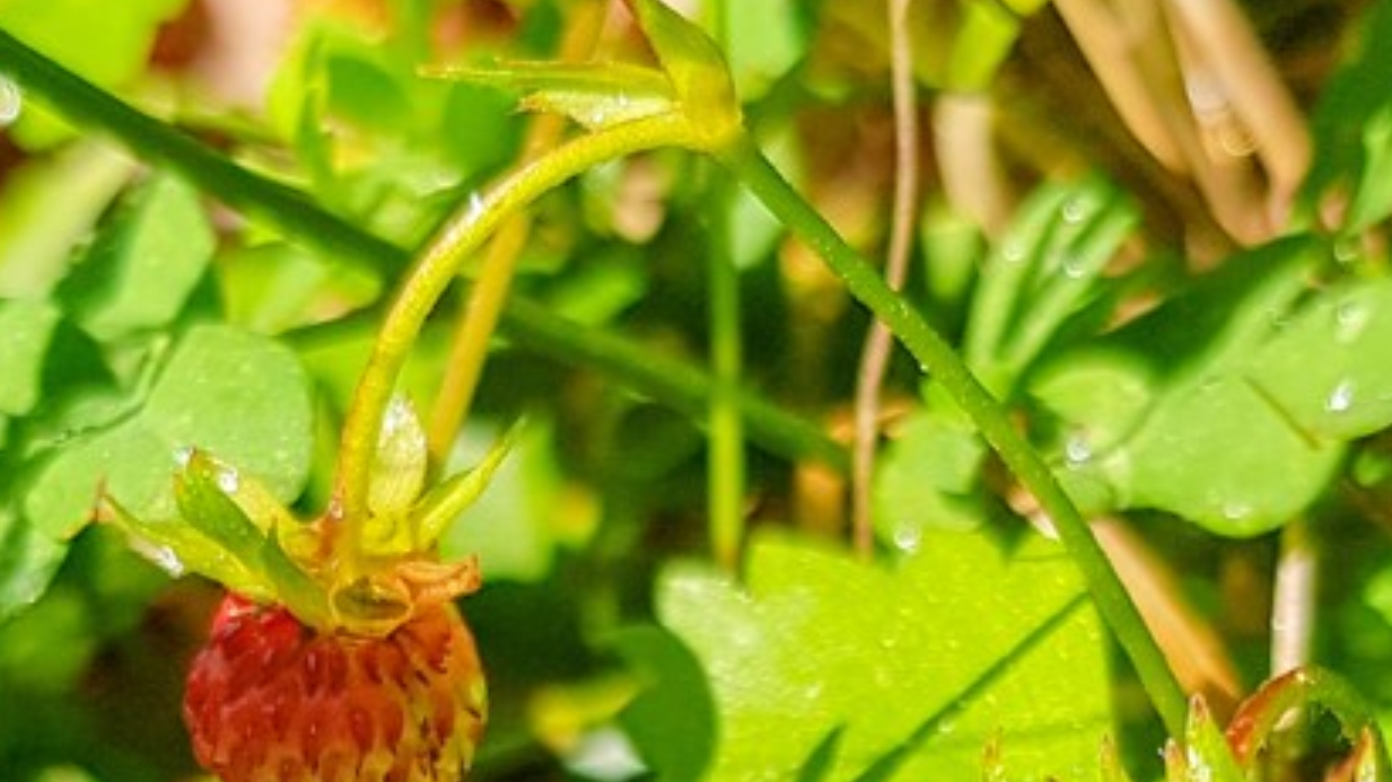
### how long the strawberry stem at (977, 411) in real life
In centimetres, please. No need to be exact.
It measures roughly 2 cm.

